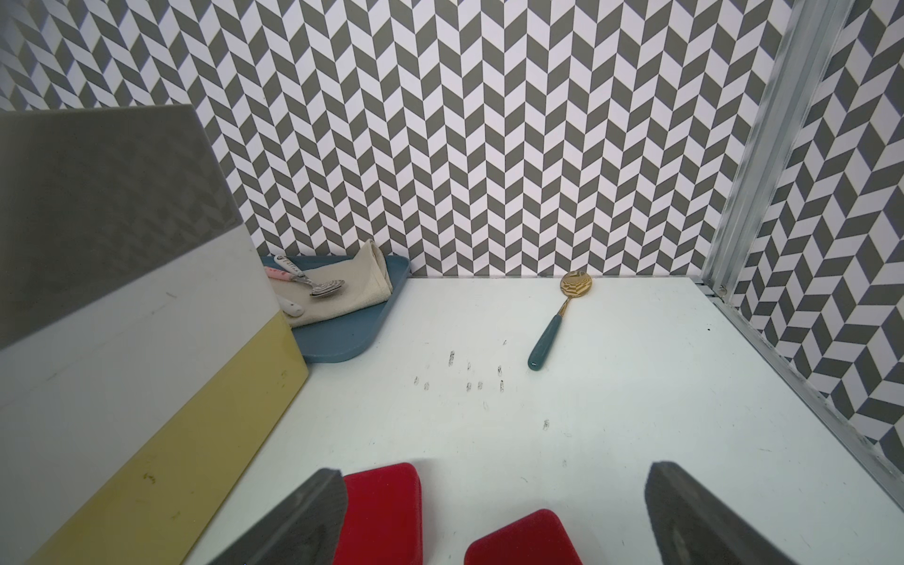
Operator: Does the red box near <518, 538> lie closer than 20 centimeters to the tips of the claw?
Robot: Yes
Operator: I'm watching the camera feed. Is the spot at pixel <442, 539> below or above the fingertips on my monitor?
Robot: Below
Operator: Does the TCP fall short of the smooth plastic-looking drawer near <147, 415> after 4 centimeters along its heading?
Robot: Yes
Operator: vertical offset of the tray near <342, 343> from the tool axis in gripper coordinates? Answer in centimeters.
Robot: down by 11.2
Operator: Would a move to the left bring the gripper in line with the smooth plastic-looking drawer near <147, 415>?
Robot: Yes
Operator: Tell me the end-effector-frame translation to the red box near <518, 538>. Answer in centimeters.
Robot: right by 2.3 / down by 10.4 / forward by 3.9
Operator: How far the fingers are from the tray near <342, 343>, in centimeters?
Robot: 29.1
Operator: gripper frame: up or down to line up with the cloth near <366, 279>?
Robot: down
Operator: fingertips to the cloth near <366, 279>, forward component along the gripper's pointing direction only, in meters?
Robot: 0.327
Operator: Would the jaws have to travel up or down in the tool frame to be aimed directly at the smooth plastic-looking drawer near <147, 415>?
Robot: down
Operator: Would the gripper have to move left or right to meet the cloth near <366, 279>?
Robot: left
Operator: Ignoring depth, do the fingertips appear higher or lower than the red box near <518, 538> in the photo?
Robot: Higher
